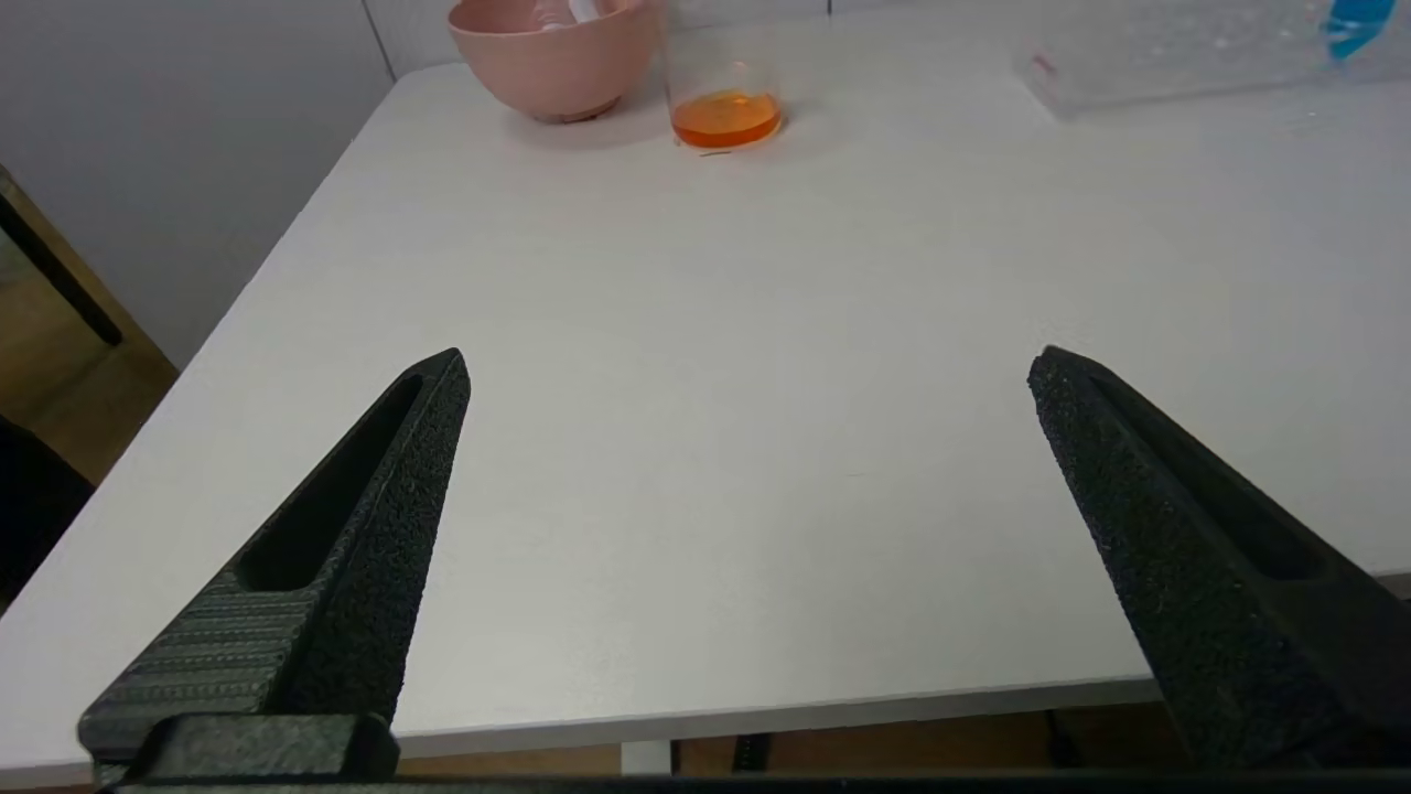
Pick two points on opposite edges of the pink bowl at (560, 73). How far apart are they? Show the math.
Actual size ≈ 12.4 cm
Edge pixels: (465, 61), (649, 61)
Apparent size = 649 − 465 = 184 px
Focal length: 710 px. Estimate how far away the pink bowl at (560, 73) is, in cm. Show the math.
Distance from the camera = focal length × actual size / apparent size = 710 × 12.4 / 184 = 47.8 cm
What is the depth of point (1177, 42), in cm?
45.0
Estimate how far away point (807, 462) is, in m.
0.273
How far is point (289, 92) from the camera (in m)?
0.667
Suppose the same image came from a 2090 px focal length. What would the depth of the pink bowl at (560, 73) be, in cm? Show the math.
Distance from the camera = focal length × actual size / apparent size = 2090 × 12.4 / 184 = 140.8 cm
